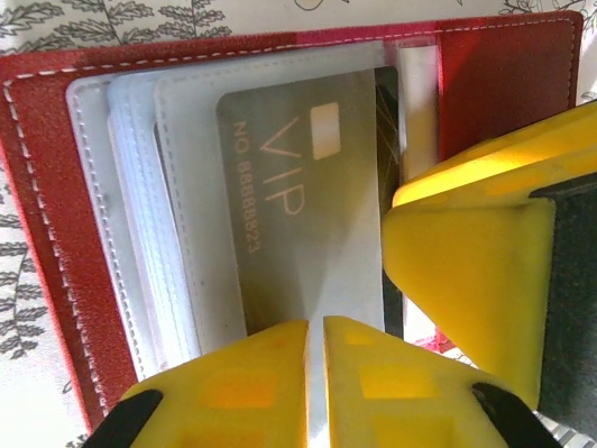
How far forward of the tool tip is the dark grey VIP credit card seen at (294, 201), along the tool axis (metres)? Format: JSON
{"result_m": 0.01}
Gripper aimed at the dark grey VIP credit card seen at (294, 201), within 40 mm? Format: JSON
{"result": true}
